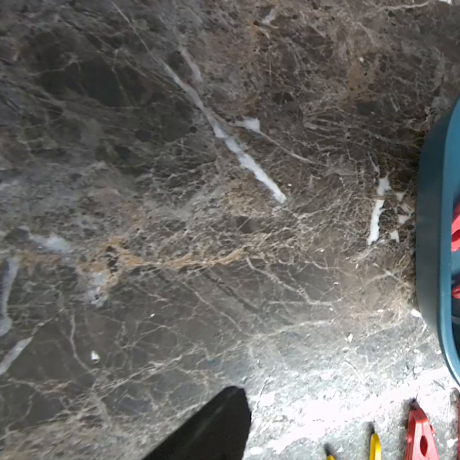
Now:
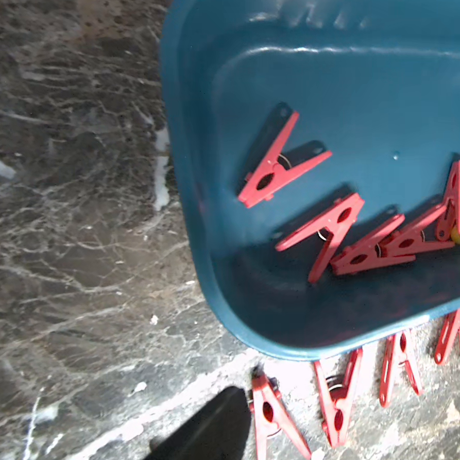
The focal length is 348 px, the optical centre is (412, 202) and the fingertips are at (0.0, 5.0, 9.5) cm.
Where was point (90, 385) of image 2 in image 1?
[297, 383]
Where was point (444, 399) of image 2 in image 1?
out of view
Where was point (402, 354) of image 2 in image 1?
out of view
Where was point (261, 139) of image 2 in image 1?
out of view
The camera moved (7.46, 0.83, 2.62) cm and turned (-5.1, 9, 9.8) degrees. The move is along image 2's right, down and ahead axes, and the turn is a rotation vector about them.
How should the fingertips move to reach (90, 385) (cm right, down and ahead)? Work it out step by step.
In image 1: (297, 383)
Lens distortion: small
Corrected for the turn = (297, 383) rotated by (5.1, -9, -9.8) degrees = (271, 376)
Parallax in x = 271 − 90 = 181 px
Pixels from centre = 271 − 412 = -141 px
Depth = (focal length × move right − pixels from centre × move ahead) / parallax = (348 × 7.46 − (-141) × 2.62) / 181 = (2596.08 − (-369.42)) / 181 = 2965.5 / 181 = 16.4 cm
Right of the camera ≈ -15.3 cm
Down from the camera ≈ 8.1 cm
From the fingertips = (right, down, depth) − fingertips = (-15.3, 8.1, 16.4) − (0.0, 5.0, 9.5) = (-15.3, 3.1, 6.9) cm
Between the fingers? no
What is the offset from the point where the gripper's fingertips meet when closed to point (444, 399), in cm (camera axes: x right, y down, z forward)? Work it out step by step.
In image 1: out of view, so can't triangulate
Estimated depth ≈ 26.5 cm
Right of the camera ≈ 2.5 cm
Down from the camera ≈ 14.1 cm
From the fingertips = (right, down, depth) − fingertips = (2.5, 14.1, 26.5) − (0.0, 5.0, 9.5) = (2.5, 9.1, 17.0) cm
Between the fingers? no
